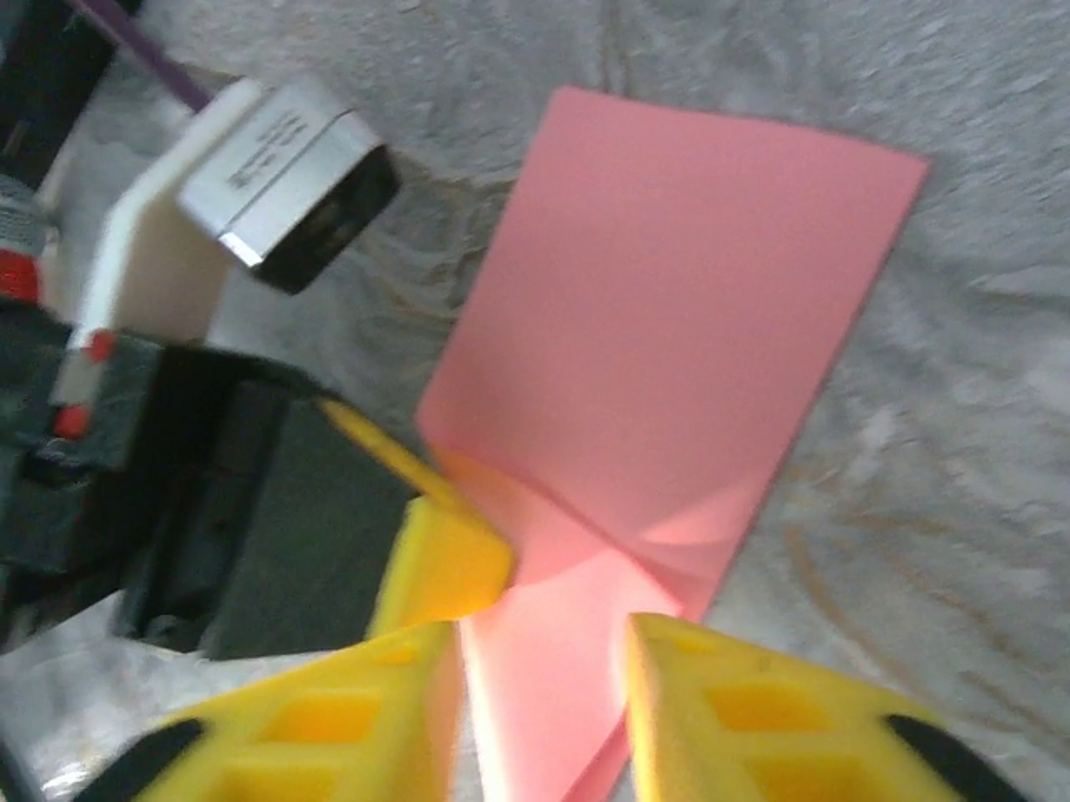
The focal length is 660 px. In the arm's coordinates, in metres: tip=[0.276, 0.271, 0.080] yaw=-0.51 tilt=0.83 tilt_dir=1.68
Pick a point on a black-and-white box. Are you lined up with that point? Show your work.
Black-and-white box: at (283, 177)
Going straight down, the gripper lands at: (698, 605)
Offset right in the picture ≈ -0.062 m
Offset up in the picture ≈ 0.092 m
Picture right, in the arm's axes = (cos(yaw), sin(yaw)) = (cos(-0.51), sin(-0.51)) = (0.873, -0.488)
Picture up, in the arm's axes = (-sin(yaw), cos(yaw)) = (0.488, 0.873)
Move = offset right × picture right + offset up × picture up = -0.062 × (0.873, -0.488) + 0.092 × (0.488, 0.873) = (-0.009, 0.111) m
Target = tip + move = (0.276, 0.271) + (-0.009, 0.111) = (0.267, 0.382) m
Distance to move = √((-0.009)² + 0.111²) = 0.111 m
Lined up (within 0.02 m)? 0.111 ≥ 0.02, so no
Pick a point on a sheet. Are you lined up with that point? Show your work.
Sheet: at (686, 318)
Going straight down, the gripper lands at: (698, 605)
Offset right in the picture ≈ 0.002 m
Offset up in the picture ≈ 0.066 m
Picture right, in the arm's axes = (cos(yaw), sin(yaw)) = (cos(-0.51), sin(-0.51)) = (0.873, -0.488)
Picture up, in the arm's axes = (-sin(yaw), cos(yaw)) = (0.488, 0.873)
Move = offset right × picture right + offset up × picture up = 0.002 × (0.873, -0.488) + 0.066 × (0.488, 0.873) = (0.034, 0.057) m
Target = tip + move = (0.276, 0.271) + (0.034, 0.057) = (0.310, 0.328) m
Distance to move = √(0.034² + 0.057²) = 0.066 m
Lined up (within 0.02 m)? 0.066 ≥ 0.02, so no
